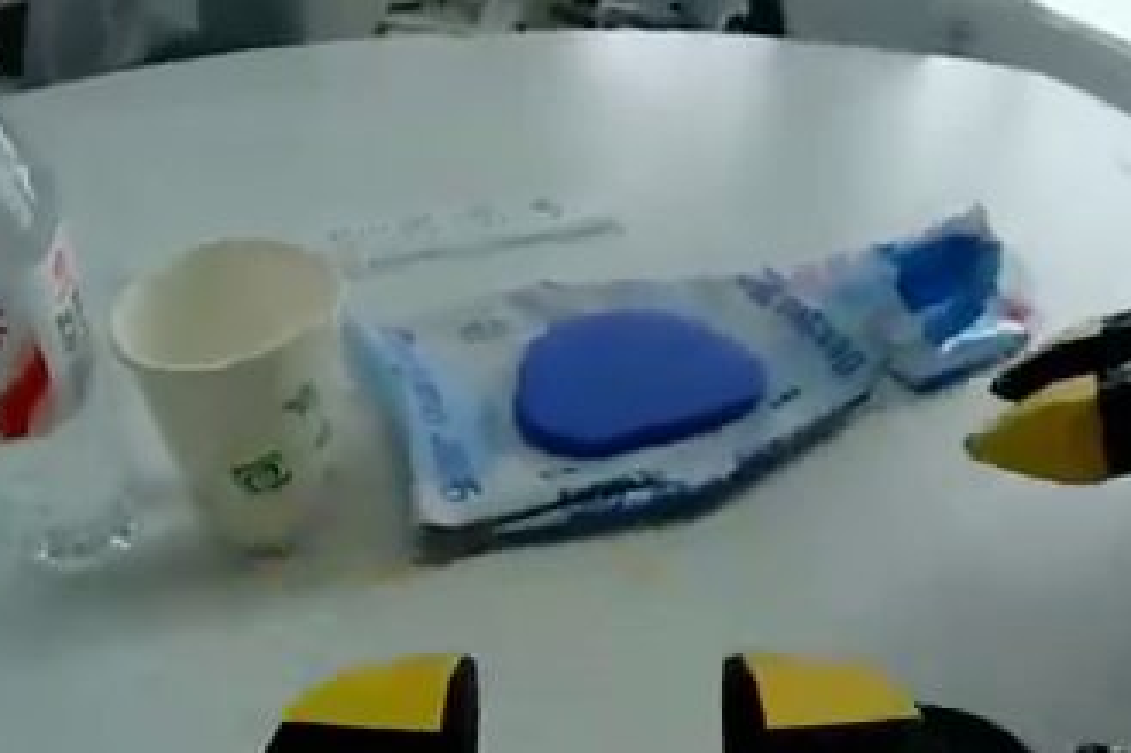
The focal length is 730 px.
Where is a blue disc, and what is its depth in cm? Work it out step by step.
Pixel: (623, 379)
Edge pixels: (517, 383), (764, 383)
Size in pixels = 764 - 517 = 247 px
Real size ~ 9.6 cm
Distance from the camera = focal length * real size / size in pixels = 730 * 9.6 / 247 = 28.4 cm
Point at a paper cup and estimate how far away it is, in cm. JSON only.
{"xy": [228, 335], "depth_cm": 21.2}
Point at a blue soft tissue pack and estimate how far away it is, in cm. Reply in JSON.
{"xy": [923, 311], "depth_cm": 34.1}
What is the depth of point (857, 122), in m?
0.603
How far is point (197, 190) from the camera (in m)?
0.420
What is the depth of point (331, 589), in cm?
20.4
